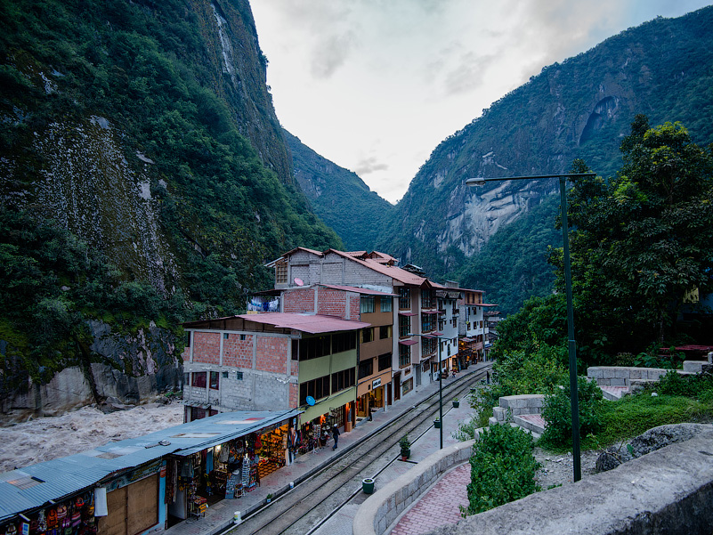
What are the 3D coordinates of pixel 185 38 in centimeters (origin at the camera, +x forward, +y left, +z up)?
(6950, 3158, 4244)

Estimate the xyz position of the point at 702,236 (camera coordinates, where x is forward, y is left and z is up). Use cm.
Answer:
(1504, -1484, 132)

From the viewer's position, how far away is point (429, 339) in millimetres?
40298

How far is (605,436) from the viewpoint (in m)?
9.13

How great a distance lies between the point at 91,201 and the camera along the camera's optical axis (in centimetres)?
4052

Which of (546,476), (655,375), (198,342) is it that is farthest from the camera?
(198,342)

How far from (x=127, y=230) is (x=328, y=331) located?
3352 centimetres

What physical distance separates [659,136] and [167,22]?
78.8 metres

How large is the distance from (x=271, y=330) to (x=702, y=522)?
19.4 meters

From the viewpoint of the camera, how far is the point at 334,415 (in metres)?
23.8

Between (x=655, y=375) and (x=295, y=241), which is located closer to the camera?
(x=655, y=375)

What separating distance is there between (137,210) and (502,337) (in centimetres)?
4346

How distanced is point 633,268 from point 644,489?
54.0 feet

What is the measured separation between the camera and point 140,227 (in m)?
44.1

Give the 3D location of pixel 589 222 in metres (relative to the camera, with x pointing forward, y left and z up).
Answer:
(19.12, -12.54, 2.42)

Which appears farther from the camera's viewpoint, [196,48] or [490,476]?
[196,48]

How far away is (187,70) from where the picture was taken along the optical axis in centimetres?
6533

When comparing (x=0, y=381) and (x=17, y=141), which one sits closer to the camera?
(x=0, y=381)

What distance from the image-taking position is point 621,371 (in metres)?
14.0

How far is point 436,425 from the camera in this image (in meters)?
23.1

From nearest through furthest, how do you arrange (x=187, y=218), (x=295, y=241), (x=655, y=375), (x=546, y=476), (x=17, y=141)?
(x=546, y=476)
(x=655, y=375)
(x=17, y=141)
(x=187, y=218)
(x=295, y=241)

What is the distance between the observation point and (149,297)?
38501 millimetres

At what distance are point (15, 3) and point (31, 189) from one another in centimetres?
2530
